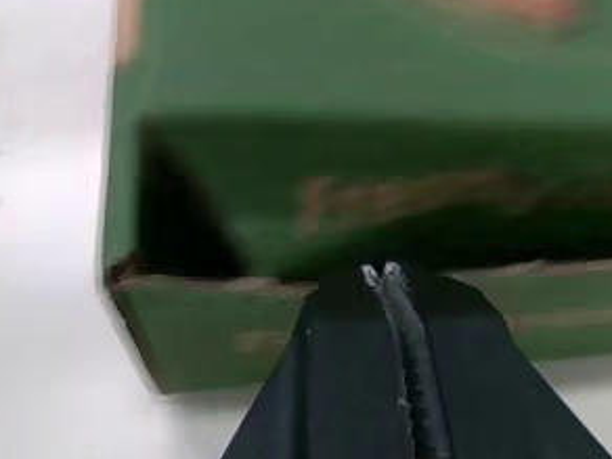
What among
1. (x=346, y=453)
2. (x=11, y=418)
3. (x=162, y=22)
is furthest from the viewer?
(x=11, y=418)

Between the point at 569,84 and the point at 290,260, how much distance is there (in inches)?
1.73

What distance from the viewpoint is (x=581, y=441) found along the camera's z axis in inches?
2.59

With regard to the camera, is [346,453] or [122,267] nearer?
[346,453]

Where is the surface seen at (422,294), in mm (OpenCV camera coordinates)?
(12, 6, 82)

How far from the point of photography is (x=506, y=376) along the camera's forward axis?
0.230 feet

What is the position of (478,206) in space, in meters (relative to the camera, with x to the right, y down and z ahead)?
(0.024, -0.003, 0.113)

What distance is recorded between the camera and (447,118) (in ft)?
0.323

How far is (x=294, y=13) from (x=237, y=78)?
1.5 centimetres

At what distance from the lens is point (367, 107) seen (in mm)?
97

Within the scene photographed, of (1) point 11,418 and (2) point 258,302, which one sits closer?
(2) point 258,302

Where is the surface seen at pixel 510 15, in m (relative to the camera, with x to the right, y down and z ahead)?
(0.028, -0.030, 0.112)

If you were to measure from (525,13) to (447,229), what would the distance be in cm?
3.2

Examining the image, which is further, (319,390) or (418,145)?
(418,145)

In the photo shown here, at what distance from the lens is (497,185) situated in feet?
0.361

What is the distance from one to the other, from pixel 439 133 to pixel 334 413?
0.146 ft

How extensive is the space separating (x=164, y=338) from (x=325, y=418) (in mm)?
58

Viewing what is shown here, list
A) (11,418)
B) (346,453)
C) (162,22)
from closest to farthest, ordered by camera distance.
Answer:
(346,453)
(162,22)
(11,418)

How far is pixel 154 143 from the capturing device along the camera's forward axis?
96 mm

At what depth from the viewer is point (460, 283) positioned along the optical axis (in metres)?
0.085

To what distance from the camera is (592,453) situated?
0.213ft

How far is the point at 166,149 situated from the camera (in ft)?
0.318
